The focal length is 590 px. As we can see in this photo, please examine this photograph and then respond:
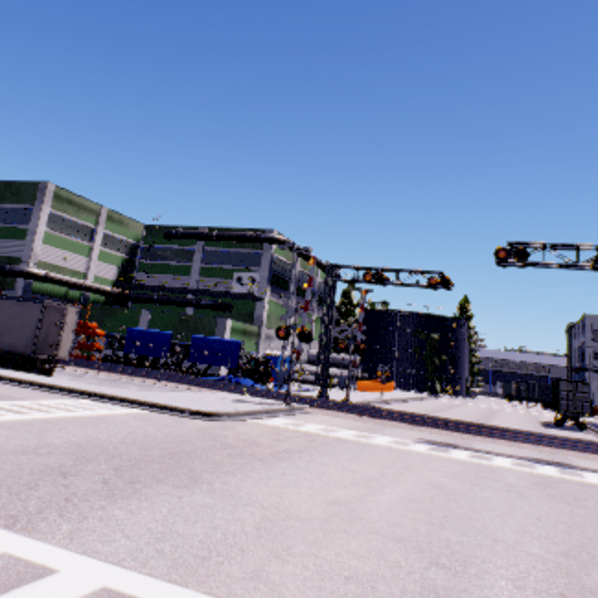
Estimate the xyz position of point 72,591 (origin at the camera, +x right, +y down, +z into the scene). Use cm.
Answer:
(-227, 281, 635)

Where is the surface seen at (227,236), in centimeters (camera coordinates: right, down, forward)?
(-766, -683, 6116)

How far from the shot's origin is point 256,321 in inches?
2378

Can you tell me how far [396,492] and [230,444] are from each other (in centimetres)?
525

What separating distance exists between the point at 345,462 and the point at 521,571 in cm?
782

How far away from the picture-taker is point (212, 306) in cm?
5991

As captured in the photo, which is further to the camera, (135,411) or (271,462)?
(135,411)

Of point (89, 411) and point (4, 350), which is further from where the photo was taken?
point (4, 350)

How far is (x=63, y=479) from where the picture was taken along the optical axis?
10.7 metres

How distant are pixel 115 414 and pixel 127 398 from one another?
10.6ft

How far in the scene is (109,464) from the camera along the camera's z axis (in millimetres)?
12402

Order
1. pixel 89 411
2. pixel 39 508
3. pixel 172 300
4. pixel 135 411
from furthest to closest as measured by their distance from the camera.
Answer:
pixel 172 300
pixel 135 411
pixel 89 411
pixel 39 508

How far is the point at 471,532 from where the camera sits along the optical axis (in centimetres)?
1132

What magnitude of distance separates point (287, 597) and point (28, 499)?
4399 millimetres

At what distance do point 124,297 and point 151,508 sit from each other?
55.3 m

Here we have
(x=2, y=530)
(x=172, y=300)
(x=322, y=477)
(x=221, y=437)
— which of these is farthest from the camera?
(x=172, y=300)

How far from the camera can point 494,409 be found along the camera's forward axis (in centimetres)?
7057

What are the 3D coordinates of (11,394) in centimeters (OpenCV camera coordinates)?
(-1039, 329, 2160)

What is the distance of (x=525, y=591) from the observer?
338 inches

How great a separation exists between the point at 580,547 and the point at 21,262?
50.2 metres

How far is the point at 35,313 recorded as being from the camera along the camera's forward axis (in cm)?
3000

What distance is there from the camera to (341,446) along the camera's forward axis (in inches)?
801

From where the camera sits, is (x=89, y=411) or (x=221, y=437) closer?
(x=221, y=437)
